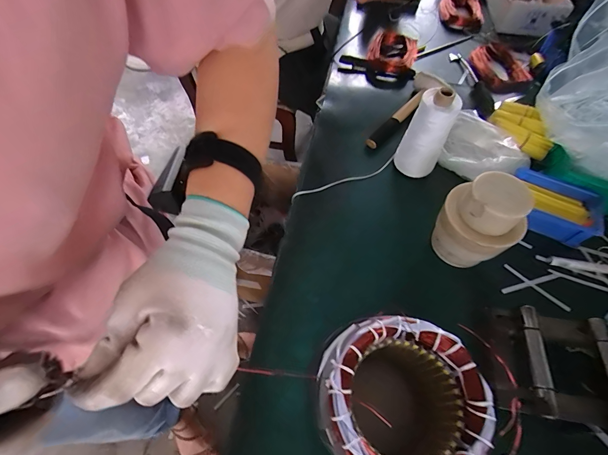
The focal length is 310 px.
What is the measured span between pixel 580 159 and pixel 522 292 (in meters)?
0.255

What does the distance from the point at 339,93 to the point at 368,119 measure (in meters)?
0.107

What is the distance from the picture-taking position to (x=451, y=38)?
88.2 cm

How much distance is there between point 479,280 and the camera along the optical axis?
511 millimetres

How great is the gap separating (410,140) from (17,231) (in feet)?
1.841

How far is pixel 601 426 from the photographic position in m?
0.377

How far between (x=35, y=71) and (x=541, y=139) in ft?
2.364

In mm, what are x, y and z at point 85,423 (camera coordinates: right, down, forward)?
(-334, 301, 478)

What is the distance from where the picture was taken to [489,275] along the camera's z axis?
20.17 inches

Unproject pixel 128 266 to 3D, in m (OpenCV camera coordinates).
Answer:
(-0.194, 0.043, 0.346)

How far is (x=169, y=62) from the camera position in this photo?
0.836 ft

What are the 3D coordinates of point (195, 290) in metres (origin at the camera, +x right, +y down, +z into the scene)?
(-0.075, 0.043, 0.215)

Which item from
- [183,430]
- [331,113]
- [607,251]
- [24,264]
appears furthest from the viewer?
[183,430]

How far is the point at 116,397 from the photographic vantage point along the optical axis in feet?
0.599

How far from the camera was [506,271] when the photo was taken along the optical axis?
1.685 ft

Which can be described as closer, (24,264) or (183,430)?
(24,264)

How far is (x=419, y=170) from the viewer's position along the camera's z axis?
1.997 feet

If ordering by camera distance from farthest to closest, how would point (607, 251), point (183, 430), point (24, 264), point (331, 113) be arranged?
point (183, 430) → point (331, 113) → point (607, 251) → point (24, 264)

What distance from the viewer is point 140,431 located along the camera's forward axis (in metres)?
0.600

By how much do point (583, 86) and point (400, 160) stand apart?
0.305 meters

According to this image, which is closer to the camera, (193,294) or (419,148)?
(193,294)

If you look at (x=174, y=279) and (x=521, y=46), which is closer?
(x=174, y=279)

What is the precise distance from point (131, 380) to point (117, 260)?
185 millimetres
